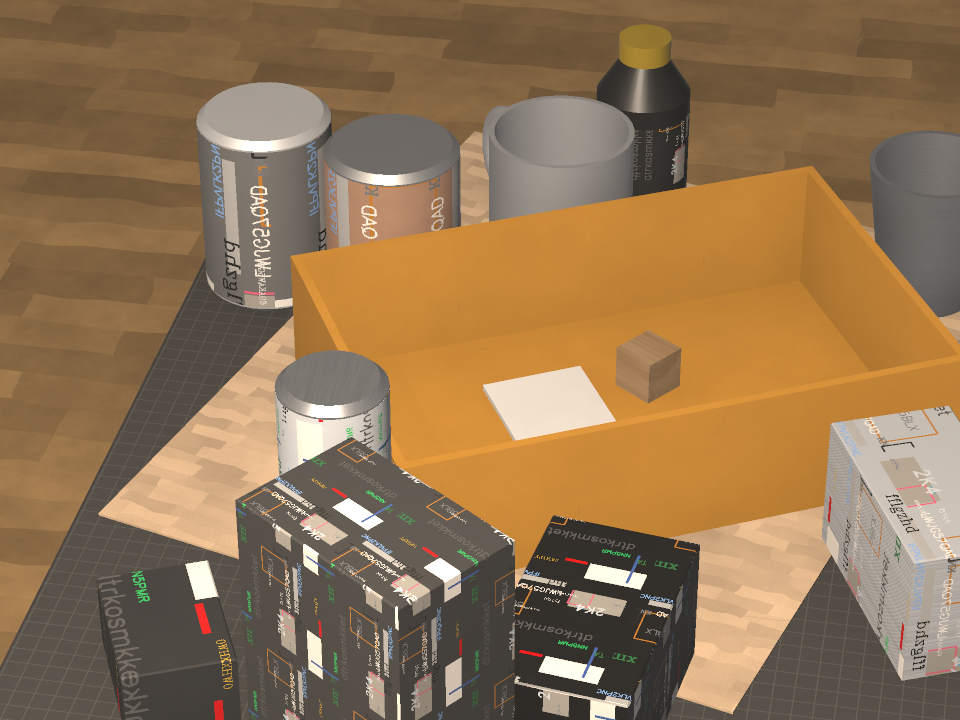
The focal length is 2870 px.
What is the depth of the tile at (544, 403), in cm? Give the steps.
True size ~ 5.6 cm
Endpoints: (497, 413), (597, 393)
Size in the image = sqrt((597 - 497)**2 + (413 - 393)**2) = 102 px
Distance = focal length * true size / size in the image = 2870 * 5.6 / 102 = 157.6 cm
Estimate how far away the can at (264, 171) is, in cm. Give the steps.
True size ~ 12.7 cm
Endpoints: (264, 82), (264, 310)
Size in the image = 310 - 82 = 228 px
Distance = focal length * true size / size in the image = 2870 * 12.7 / 228 = 159.9 cm
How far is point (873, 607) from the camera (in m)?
1.38
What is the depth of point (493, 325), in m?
1.58
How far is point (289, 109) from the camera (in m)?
1.58
